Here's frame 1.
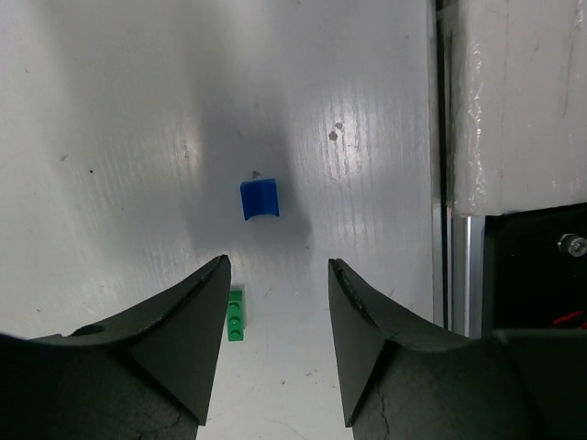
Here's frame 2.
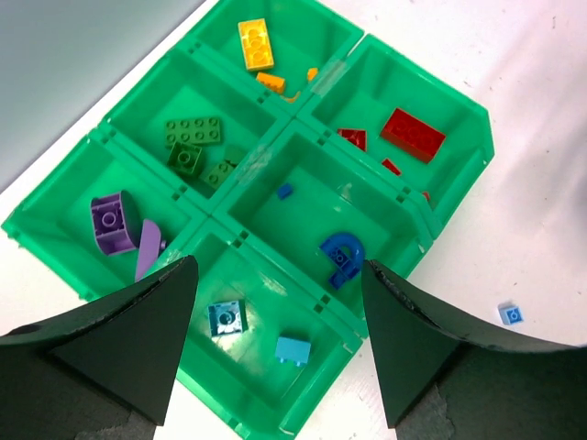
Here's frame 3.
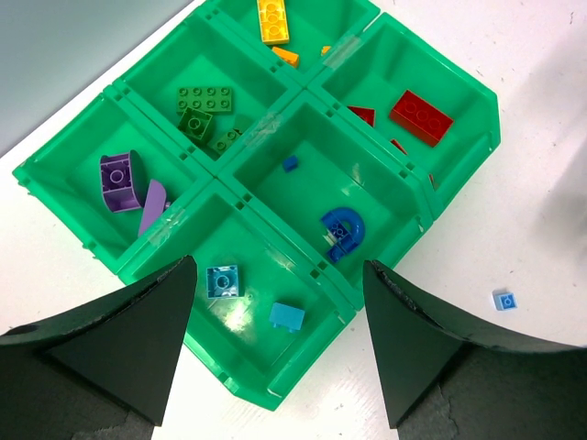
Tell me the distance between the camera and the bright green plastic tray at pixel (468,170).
36.8 centimeters
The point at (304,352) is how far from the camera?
32.6 centimeters
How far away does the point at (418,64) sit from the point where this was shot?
37.2 centimeters
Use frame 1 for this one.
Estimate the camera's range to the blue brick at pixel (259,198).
16.4 centimeters
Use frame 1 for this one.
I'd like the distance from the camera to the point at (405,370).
5.0 centimeters
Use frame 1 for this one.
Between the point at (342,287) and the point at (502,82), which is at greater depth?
the point at (502,82)
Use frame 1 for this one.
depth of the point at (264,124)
15.8 centimeters
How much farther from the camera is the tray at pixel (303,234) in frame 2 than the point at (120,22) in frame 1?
25.1 centimeters
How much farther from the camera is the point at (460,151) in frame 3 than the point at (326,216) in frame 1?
21.6 centimeters
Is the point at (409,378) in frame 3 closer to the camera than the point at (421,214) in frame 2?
yes
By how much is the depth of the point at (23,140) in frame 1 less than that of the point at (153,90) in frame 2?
24.4 centimeters
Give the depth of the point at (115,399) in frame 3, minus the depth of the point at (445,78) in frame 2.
-35.3 centimeters
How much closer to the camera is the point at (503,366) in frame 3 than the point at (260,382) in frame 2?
30.7 centimeters
